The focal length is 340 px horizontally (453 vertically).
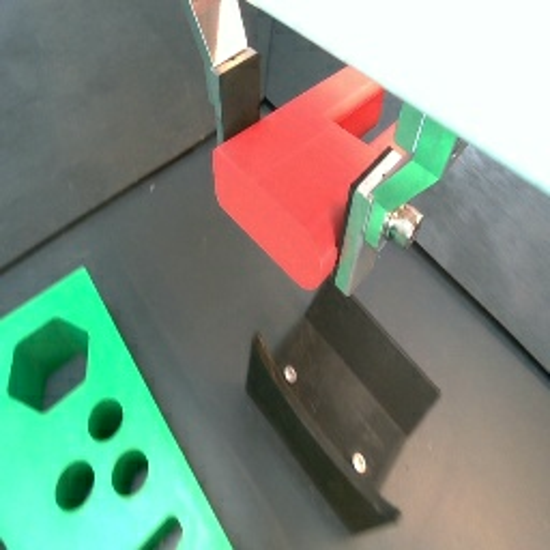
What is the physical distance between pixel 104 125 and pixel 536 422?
0.47 m

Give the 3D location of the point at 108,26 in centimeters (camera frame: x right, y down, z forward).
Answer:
(-16.0, -18.7, 33.2)

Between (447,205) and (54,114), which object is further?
(447,205)

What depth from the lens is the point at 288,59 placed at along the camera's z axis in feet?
1.44

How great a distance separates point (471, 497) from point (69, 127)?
0.44m

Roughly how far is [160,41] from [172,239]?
6.47 inches

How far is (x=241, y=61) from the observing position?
0.14m

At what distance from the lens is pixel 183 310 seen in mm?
314

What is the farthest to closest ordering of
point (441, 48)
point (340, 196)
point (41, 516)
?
1. point (41, 516)
2. point (340, 196)
3. point (441, 48)

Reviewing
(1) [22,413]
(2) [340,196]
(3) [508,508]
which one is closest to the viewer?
(2) [340,196]

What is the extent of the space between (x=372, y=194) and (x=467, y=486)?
26.5 centimetres

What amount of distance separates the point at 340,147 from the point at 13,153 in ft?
0.99

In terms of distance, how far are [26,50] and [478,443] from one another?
1.568 feet

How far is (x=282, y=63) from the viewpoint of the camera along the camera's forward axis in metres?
0.44

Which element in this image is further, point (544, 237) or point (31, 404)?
point (544, 237)

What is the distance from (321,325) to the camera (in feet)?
1.03

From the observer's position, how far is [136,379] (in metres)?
0.23

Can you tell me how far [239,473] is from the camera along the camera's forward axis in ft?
0.86

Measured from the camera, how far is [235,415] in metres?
0.28

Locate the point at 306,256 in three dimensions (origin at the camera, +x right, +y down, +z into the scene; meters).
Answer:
(0.014, -0.006, 0.128)

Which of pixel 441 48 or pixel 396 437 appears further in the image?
pixel 396 437

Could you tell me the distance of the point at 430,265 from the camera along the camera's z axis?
375 mm

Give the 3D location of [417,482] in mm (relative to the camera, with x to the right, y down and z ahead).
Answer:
(123, 127, 275)
